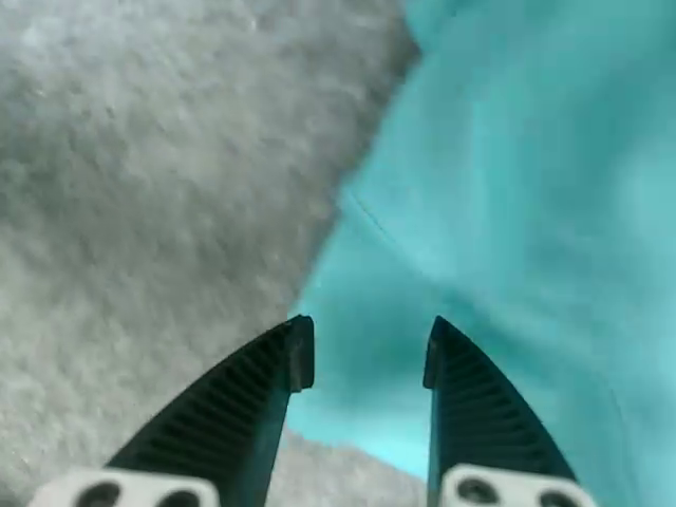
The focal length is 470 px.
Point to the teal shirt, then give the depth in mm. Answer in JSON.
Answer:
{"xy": [507, 211], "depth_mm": 129}

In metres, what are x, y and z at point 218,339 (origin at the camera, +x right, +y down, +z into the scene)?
(-0.039, 0.026, 0.144)

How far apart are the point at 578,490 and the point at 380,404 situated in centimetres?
8.6

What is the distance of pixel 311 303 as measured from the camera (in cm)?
14.0

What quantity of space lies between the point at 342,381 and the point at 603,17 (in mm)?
120

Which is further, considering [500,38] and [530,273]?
[530,273]

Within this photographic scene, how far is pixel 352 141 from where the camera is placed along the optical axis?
12.1 cm

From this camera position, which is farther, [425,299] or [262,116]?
[425,299]

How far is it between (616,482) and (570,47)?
0.471ft

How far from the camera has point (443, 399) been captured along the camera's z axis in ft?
0.325

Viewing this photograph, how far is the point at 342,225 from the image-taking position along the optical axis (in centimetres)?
13.0

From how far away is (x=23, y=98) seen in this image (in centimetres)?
11.6

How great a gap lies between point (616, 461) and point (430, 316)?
8.7cm

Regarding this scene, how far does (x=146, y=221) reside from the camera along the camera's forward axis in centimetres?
12.9

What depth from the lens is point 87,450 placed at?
0.163 m

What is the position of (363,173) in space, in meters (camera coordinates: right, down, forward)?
(0.004, -0.021, 0.125)

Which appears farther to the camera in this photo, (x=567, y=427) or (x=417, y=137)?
(x=567, y=427)

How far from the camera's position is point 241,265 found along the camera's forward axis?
0.135 meters
